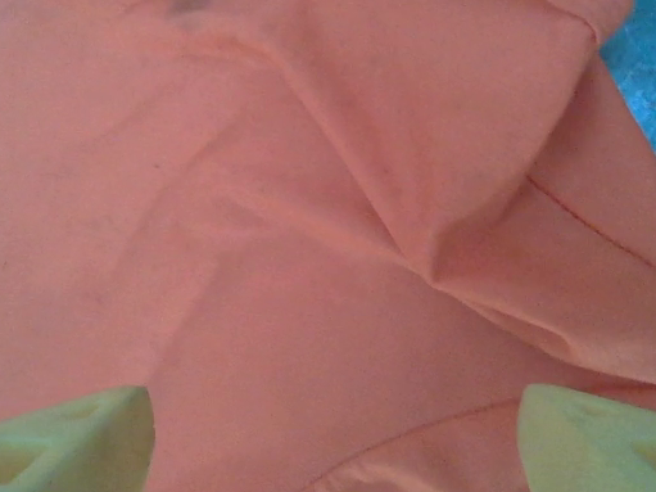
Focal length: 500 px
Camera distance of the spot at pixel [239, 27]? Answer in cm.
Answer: 19.2 cm
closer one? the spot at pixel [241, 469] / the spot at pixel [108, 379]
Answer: the spot at pixel [241, 469]
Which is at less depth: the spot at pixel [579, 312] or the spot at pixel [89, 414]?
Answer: the spot at pixel [89, 414]
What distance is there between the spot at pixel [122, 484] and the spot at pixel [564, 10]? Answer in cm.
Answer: 16.2 cm
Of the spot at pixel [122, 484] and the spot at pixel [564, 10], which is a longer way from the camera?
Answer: the spot at pixel [564, 10]
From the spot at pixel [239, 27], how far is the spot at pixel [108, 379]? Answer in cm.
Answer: 15.8 cm
